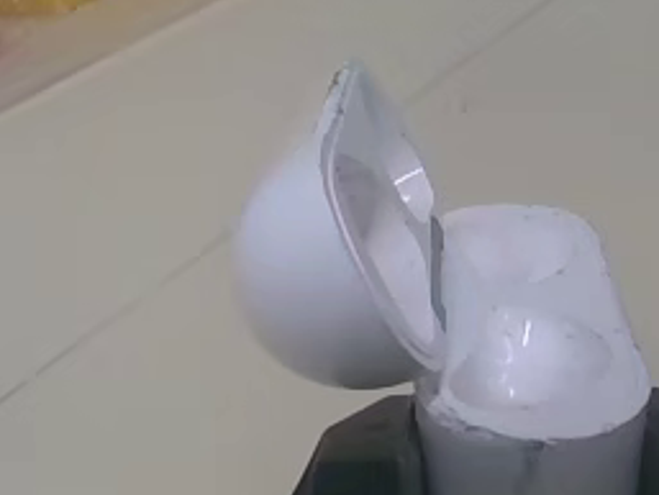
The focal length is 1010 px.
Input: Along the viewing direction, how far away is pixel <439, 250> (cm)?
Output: 10 centimeters
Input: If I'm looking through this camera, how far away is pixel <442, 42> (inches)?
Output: 17 inches
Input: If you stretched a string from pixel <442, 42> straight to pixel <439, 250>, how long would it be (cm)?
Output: 33 centimeters
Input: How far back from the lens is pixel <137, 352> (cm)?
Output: 27 centimeters
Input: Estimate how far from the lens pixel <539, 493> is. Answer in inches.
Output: 3 inches
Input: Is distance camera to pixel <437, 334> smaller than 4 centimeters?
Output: nope
